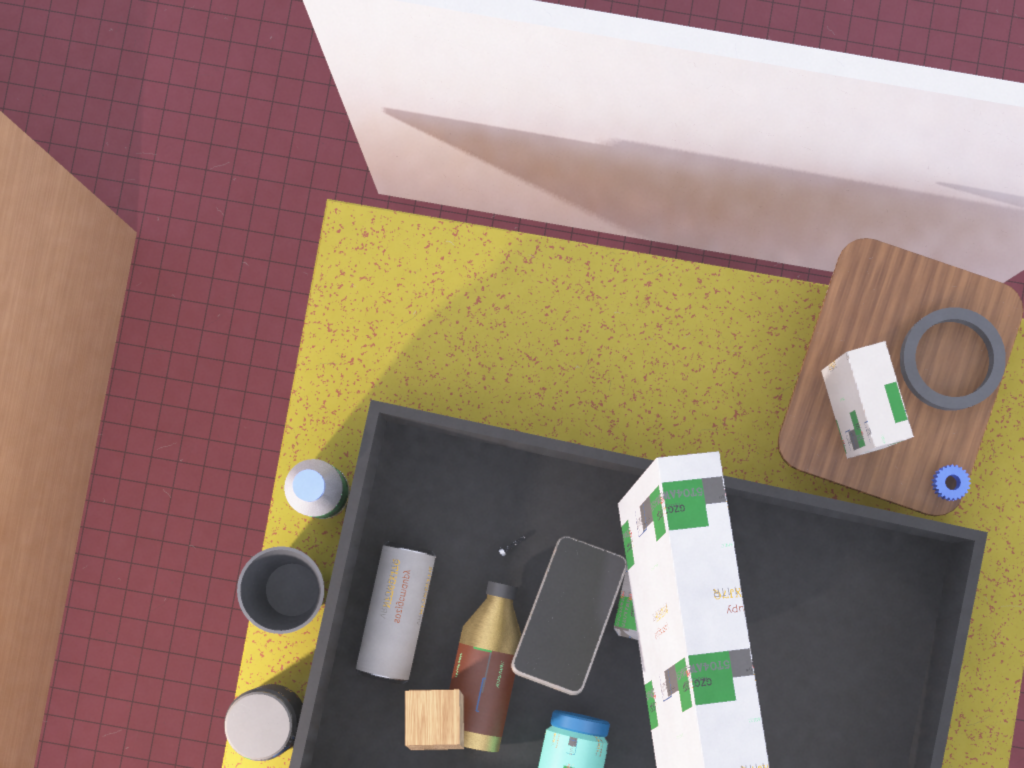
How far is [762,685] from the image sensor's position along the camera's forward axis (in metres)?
2.193

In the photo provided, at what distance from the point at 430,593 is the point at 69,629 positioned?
30.95 inches

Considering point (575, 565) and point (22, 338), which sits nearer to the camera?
point (575, 565)

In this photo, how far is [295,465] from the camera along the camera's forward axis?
2.120 m

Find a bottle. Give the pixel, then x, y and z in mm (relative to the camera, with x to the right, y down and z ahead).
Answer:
(317, 489), at (-183, 99, 2075)

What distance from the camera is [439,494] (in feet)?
7.261

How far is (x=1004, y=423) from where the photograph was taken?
221.8 centimetres

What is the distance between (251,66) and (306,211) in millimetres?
206

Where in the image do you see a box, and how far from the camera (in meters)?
(866, 400), 1.975 meters

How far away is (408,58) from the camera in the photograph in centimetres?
206.6

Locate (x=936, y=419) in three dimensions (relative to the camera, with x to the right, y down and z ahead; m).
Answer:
(0.414, 0.035, 2.147)

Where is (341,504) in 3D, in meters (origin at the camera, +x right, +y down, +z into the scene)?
(-0.168, 0.119, 2.167)

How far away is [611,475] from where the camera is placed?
2213 millimetres

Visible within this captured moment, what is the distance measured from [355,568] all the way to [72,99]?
0.966 m

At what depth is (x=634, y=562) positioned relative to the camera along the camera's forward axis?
2.086 m

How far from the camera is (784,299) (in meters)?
2.231

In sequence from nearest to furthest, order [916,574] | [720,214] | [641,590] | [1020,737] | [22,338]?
[641,590] → [916,574] → [22,338] → [720,214] → [1020,737]

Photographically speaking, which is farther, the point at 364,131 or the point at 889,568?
the point at 364,131

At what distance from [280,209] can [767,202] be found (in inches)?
28.01
